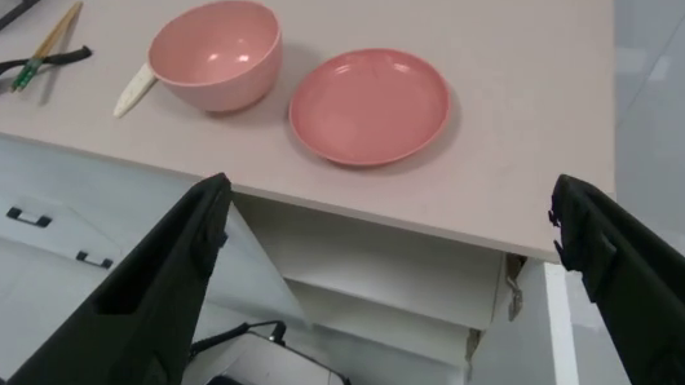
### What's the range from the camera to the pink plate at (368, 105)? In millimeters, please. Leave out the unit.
471

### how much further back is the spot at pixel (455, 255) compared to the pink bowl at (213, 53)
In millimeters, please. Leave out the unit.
209

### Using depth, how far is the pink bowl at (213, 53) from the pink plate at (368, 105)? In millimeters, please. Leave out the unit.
203

